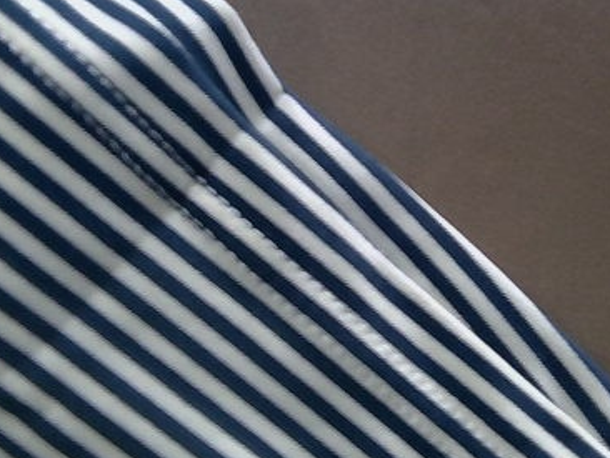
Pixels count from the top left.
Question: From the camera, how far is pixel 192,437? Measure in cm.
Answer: 13.5 cm

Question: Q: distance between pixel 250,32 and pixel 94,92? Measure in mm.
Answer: 33 mm

